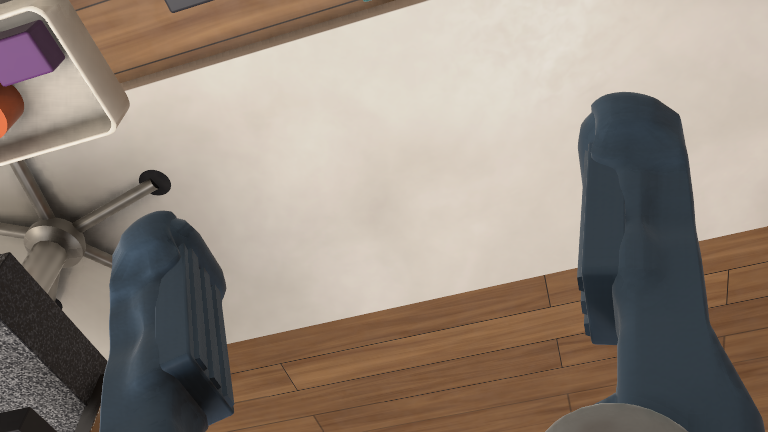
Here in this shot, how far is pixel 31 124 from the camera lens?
44.6 centimetres

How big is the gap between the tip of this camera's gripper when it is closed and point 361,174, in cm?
119.6

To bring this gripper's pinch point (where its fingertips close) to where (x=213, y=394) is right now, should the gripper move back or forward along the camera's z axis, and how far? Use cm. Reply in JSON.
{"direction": "back", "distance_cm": 2.4}

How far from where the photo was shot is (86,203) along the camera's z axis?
1351mm

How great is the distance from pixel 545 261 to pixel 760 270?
1.877 feet

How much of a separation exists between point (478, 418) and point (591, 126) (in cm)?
196.7

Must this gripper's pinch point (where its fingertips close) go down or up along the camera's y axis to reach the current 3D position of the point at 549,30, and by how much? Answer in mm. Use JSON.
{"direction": "up", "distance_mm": 329}

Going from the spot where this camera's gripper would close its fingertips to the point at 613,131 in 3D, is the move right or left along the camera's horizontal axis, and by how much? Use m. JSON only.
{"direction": "right", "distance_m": 0.036}

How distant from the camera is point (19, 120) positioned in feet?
1.456

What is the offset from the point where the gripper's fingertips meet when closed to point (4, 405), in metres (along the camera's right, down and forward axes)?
(-0.573, 0.289, 0.826)

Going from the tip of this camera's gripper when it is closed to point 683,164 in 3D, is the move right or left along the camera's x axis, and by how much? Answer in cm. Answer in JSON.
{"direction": "right", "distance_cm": 4.4}

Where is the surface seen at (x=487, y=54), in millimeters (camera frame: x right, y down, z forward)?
(190, -296, 1155)

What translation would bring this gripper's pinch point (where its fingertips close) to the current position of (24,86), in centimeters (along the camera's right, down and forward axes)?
(-24.5, -8.5, 30.5)

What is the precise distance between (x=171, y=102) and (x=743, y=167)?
1172 mm

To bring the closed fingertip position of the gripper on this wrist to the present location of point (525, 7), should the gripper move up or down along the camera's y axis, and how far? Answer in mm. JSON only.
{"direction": "up", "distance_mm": 362}

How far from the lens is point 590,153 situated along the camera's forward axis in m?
0.102

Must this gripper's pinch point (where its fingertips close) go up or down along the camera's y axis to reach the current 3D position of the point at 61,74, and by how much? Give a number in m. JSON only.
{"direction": "up", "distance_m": 0.092}

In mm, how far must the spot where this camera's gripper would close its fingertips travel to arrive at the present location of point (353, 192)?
1223

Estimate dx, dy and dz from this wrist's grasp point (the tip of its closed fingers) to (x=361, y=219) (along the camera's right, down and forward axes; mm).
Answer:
(-50, 11, 1267)

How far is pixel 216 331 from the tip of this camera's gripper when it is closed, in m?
0.040
